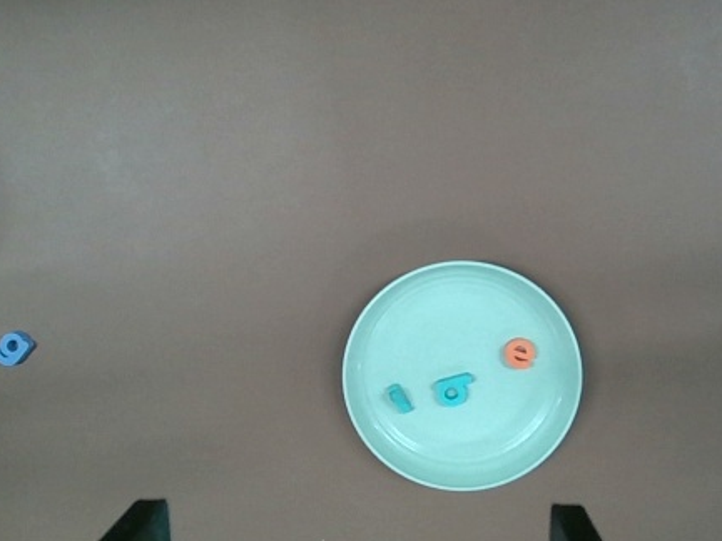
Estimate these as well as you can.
### Is the blue plate at pixel (462, 413) more than 90 mm in width?
yes

### What distance separates the blue plate at pixel (462, 413) from the camera in millimetres?
561

